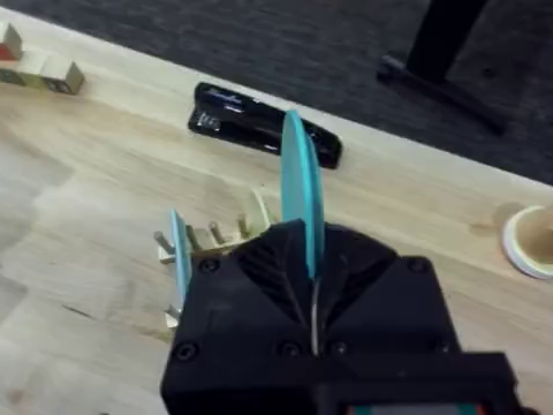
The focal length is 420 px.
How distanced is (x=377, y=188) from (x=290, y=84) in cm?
121.6

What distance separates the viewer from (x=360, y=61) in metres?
1.662

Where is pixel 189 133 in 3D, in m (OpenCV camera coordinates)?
(-0.104, -0.090, 0.517)

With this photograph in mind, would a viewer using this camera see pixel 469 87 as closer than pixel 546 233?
No

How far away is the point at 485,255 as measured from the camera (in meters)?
0.459

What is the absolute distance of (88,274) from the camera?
451 mm

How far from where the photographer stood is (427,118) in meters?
1.560

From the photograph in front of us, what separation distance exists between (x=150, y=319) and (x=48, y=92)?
312mm

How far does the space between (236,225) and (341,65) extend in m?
1.357

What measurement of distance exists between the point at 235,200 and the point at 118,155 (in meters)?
0.148

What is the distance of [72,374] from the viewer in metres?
0.415

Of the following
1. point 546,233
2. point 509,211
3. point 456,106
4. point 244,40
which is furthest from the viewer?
point 244,40

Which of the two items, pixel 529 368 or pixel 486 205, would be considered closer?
pixel 529 368

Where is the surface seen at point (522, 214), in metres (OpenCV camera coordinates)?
(0.275, 0.009, 0.452)

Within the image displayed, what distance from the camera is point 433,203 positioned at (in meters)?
0.484

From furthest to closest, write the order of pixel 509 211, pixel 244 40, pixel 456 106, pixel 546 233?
pixel 244 40, pixel 456 106, pixel 509 211, pixel 546 233

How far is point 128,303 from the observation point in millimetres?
440

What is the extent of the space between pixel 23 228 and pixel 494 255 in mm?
515

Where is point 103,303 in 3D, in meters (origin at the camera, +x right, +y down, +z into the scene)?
(-0.173, 0.097, 0.440)

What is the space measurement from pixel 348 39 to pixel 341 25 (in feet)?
0.256

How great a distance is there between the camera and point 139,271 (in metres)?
0.452

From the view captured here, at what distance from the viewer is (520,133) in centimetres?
153.6

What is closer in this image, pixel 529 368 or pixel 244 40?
pixel 529 368
